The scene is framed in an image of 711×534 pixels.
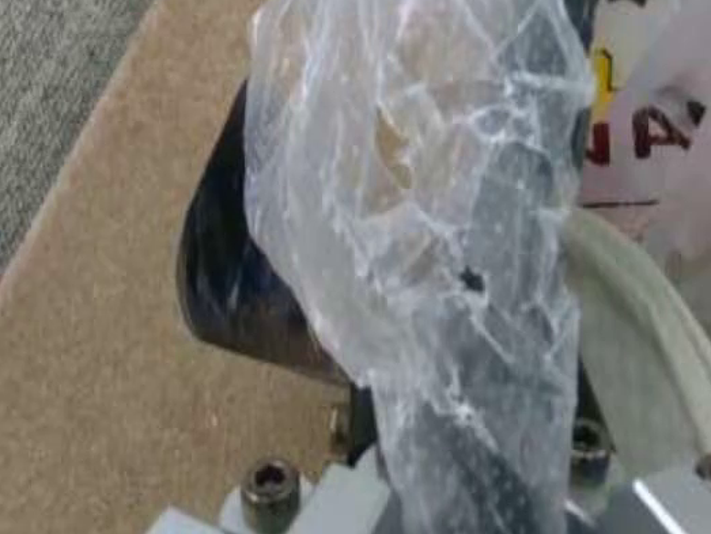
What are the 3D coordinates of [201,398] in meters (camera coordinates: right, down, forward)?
(-0.092, 0.061, 0.411)

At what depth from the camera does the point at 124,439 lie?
398 mm

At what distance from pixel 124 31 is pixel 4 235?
135 millimetres

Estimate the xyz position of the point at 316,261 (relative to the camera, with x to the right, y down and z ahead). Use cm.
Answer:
(-0.6, -0.1, 11.4)

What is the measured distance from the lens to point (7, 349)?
40.4 cm

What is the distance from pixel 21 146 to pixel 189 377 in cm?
16.5

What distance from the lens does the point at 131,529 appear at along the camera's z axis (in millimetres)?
384

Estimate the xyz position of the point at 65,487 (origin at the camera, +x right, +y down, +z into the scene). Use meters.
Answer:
(-0.164, 0.095, 0.386)

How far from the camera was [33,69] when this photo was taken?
0.465 m

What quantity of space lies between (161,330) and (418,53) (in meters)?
0.343

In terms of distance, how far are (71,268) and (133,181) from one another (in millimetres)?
58

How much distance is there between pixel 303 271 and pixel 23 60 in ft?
1.391

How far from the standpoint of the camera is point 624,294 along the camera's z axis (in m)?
0.153

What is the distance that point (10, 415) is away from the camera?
393 millimetres

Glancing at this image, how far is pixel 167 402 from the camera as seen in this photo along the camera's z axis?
40.7cm

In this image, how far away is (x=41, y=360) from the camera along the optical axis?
1.328 ft

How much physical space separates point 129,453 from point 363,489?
33.8 cm

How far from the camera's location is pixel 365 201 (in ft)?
0.361
